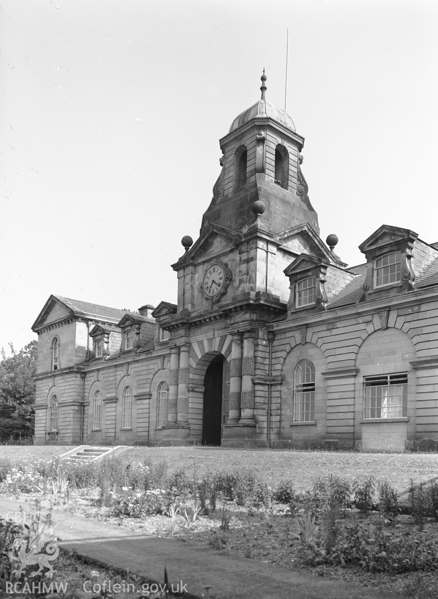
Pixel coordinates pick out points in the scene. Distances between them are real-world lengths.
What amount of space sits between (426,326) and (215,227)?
44.5 feet

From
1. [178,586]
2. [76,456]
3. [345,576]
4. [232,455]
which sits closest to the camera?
[178,586]

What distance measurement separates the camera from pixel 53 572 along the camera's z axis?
6.39 m

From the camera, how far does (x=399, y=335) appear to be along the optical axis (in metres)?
24.4

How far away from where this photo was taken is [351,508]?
11.7 metres

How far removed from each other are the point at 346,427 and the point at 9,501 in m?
16.0

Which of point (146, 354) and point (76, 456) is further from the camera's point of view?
point (146, 354)

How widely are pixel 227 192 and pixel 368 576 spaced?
98.3 ft

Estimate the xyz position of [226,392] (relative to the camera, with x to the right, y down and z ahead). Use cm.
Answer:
(40, 505, 3325)

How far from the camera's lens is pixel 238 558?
7.68 metres

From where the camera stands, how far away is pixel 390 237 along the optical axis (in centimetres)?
2562

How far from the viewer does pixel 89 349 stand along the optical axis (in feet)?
161

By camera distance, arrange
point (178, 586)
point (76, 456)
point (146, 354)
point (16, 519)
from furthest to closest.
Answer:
point (146, 354)
point (76, 456)
point (16, 519)
point (178, 586)

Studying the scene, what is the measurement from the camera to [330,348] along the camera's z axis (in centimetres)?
2719

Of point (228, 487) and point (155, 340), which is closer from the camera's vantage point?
point (228, 487)

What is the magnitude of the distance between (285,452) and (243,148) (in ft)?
66.3

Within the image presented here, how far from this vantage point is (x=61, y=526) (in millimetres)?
9797

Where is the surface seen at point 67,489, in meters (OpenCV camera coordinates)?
(-3.83, 4.80, 15.52)

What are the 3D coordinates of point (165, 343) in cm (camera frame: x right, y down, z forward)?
(-336, 279, 3856)

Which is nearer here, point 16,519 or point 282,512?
point 16,519

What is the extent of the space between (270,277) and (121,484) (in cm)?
1696

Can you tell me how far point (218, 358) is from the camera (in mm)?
34312

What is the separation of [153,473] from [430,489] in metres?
7.21
